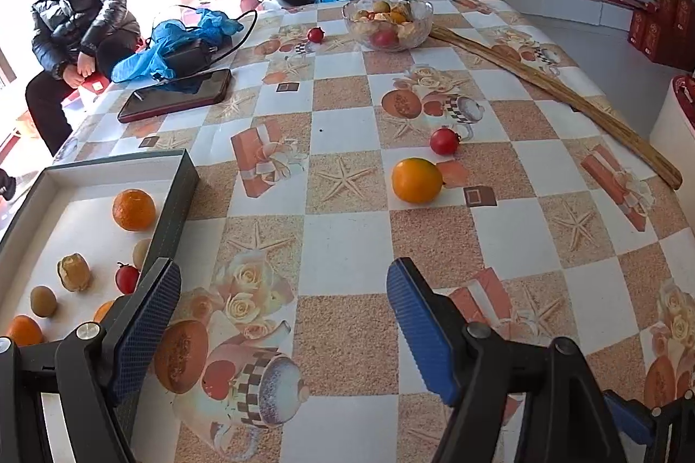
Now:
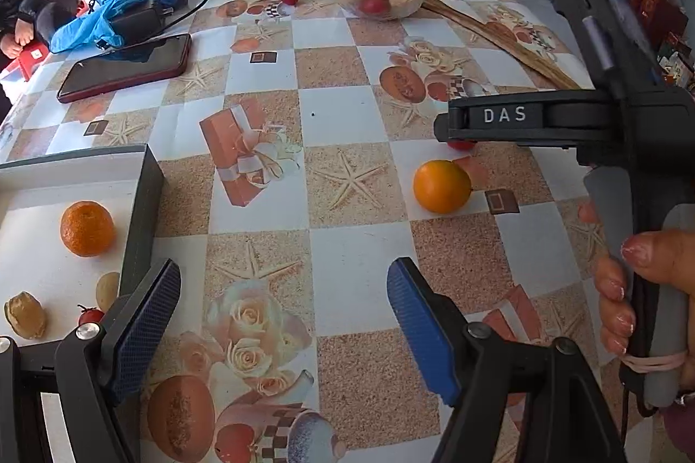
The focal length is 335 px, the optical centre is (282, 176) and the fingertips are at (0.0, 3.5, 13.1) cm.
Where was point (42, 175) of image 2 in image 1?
[100, 174]
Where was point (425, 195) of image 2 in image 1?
[400, 187]
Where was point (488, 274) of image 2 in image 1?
[458, 256]
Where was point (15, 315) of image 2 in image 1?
[66, 269]
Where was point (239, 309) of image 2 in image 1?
[241, 271]
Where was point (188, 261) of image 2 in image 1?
[207, 237]
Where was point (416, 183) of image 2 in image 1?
[394, 178]
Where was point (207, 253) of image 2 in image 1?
[223, 231]
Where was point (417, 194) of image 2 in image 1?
[394, 187]
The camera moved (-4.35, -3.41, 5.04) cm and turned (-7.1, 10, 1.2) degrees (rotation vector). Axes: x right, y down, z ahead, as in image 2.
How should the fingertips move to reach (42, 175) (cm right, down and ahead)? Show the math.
Same point in image 1: (100, 174)
Lens distortion: significant, but it mostly cancels in the depth
Without the rotation = (100, 174) rotated by (7.1, -10, -1.2) degrees = (13, 134)
Parallax in y = 134 - 175 = -41 px
Pixels from centre = 134 - 176 = -42 px
Depth = (focal length × move down - pixels from centre × move ahead) / parallax = (335 × (-3.41) - (-42) × 5.04) / (-41) = (-1142.35 - (-211.68)) / (-41) = -930.67 / (-41) = 22.7 cm
Right of the camera ≈ -20.2 cm
Down from the camera ≈ -0.1 cm
From the fingertips = (right, down, depth) - fingertips = (-20.2, -0.1, 22.7) - (0.0, 3.5, 13.1) = (-20.2, -3.6, 9.6) cm
Between the fingers? no
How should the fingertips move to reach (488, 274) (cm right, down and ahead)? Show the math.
Same point in image 1: (458, 256)
Lens distortion: too large to triangulate
Depth ≈ 17.0 cm
Right of the camera ≈ 12.6 cm
Down from the camera ≈ 6.0 cm
From the fingertips = (right, down, depth) - fingertips = (12.6, 6.0, 17.0) - (0.0, 3.5, 13.1) = (12.6, 2.5, 3.9) cm
Between the fingers? no
